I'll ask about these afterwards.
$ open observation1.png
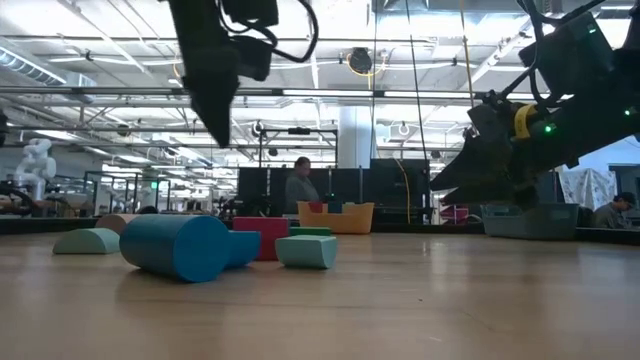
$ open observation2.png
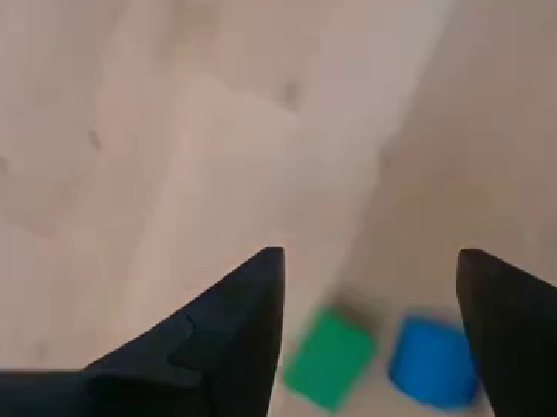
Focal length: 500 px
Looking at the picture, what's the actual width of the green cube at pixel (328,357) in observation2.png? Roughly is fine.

Approx. 3 cm.

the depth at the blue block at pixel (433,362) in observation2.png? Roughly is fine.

Approx. 21 cm.

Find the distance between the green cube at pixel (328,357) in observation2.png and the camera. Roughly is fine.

Approx. 21 cm.

